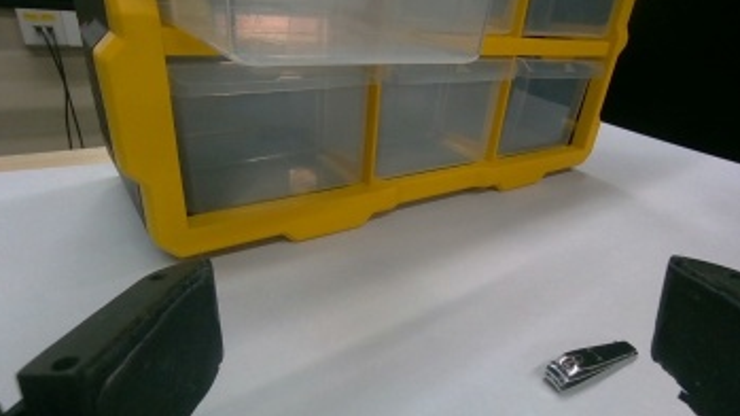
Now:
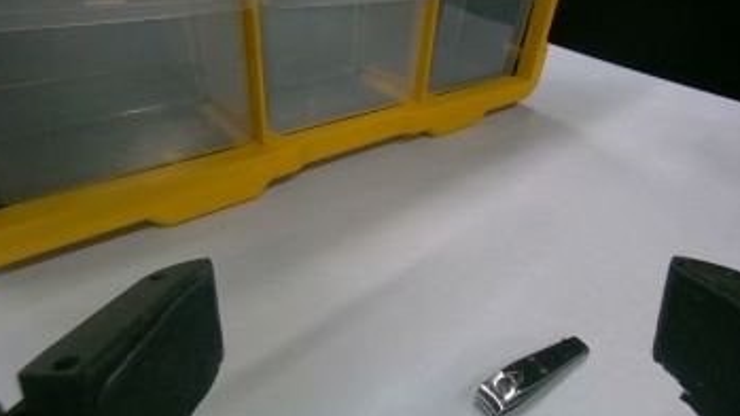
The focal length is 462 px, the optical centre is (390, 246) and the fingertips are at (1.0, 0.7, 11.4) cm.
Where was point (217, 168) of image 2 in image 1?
[335, 200]
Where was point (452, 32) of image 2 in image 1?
[516, 110]
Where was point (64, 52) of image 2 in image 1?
[228, 112]
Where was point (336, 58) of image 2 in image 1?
[420, 125]
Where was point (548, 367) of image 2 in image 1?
[603, 356]
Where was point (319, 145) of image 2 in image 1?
[410, 189]
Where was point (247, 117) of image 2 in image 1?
[359, 164]
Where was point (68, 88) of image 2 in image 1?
[228, 138]
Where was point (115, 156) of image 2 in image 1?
[263, 185]
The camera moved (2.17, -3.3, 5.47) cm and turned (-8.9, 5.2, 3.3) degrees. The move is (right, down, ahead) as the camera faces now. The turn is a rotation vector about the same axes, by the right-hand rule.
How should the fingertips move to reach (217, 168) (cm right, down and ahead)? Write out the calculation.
Match in image 1: (335, 200)
Lens distortion: small
Without the rotation = (335, 200) rotated by (8.9, -5.2, -3.3) degrees = (285, 129)
Shift in x = 285 - 217 = 68 px
Pixels from centre = 285 - 390 = -105 px
Depth = (focal length * move right - pixels from centre * move ahead) / shift = (462 * 2.17 - (-105) * 5.47) / 68 = (1002.54 - (-574.35)) / 68 = 1576.89 / 68 = 23.2 cm
Right of the camera = (x - centre x) * depth / focal length = (217 - 390) * 23.2 / 462 = -8.7 cm
Down from the camera = (y - centre y) * depth / focal length = (168 - 246) * 23.2 / 462 = -3.9 cm
Offset = (right, down, depth) - fingertips = (-8.7, -3.9, 23.2) - (1.0, 0.7, 11.4) = (-9.7, -4.6, 11.8) cm
Would the fingertips close on that exact spot? no
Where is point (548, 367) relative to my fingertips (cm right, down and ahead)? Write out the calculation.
Match in image 1: (603, 356)
Lens distortion: small
Without the rotation = (603, 356) rotated by (8.9, -5.2, -3.3) degrees = (554, 269)
Shift in y = 269 - 367 = -98 px
Pixels from centre = 269 - 246 = 23 px
Depth = (focal length * move down - pixels from centre * move ahead) / shift = (462 * (-3.3) - 23 * 5.47) / (-98) = (-1524.6 - 125.81) / (-98) = -1650.41 / (-98) = 16.8 cm
Right of the camera = (x - centre x) * depth / focal length = (548 - 390) * 16.8 / 462 = 5.7 cm
Down from the camera = (y - centre y) * depth / focal length = (367 - 246) * 16.8 / 462 = 4.4 cm
Offset = (right, down, depth) - fingertips = (5.7, 4.4, 16.8) - (1.0, 0.7, 11.4) = (4.7, 3.7, 5.4) cm
Would the fingertips close on that exact spot? no
